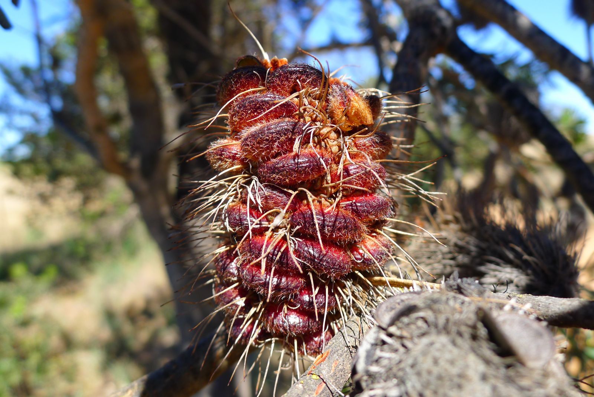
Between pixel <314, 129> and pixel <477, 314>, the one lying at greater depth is pixel <314, 129>.
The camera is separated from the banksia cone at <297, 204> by 14.2 cm.
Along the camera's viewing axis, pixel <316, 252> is 13.5 cm out.
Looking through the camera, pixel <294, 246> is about 13.7 cm away.
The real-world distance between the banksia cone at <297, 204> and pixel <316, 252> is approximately 1.8 cm.
